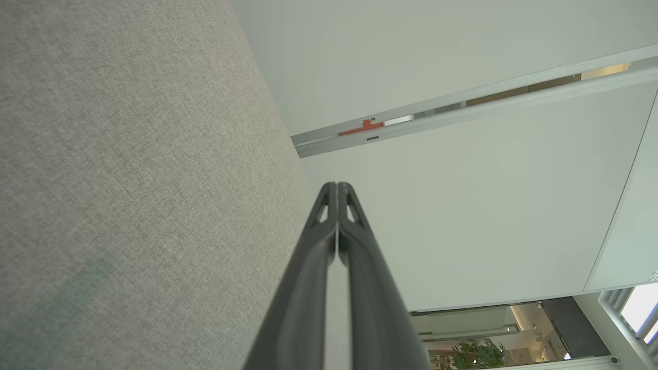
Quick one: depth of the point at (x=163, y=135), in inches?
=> 7
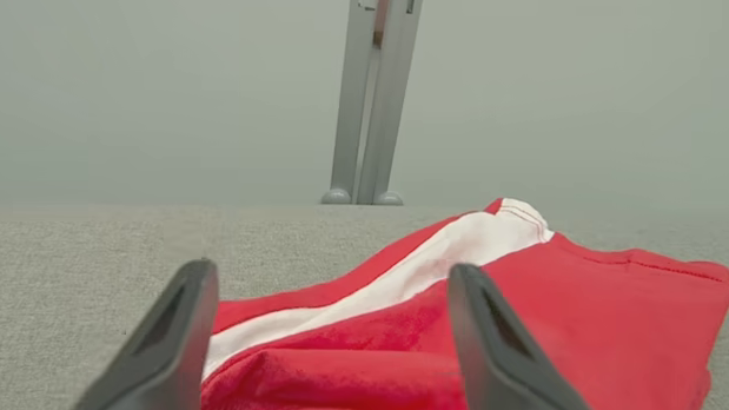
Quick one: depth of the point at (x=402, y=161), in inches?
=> 30
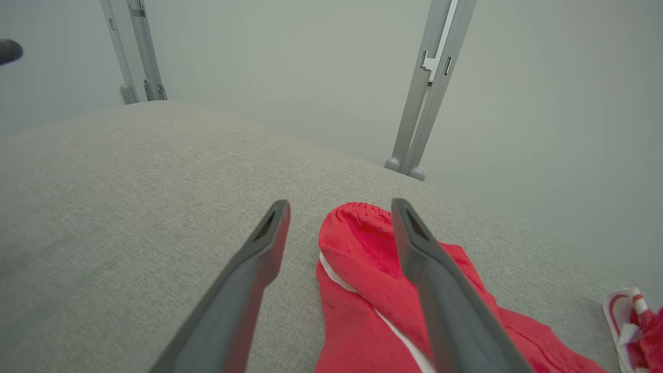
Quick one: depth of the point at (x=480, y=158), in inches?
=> 23
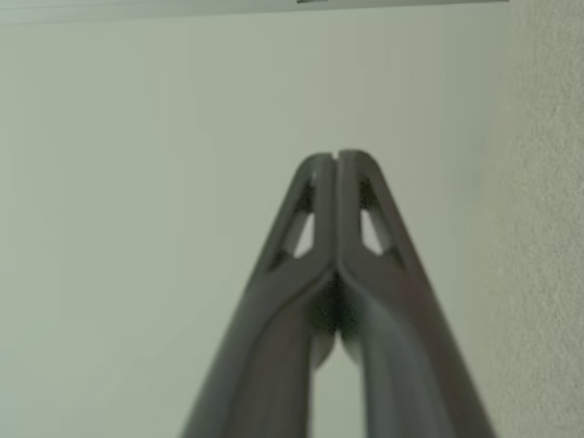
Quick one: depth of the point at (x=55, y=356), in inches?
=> 45
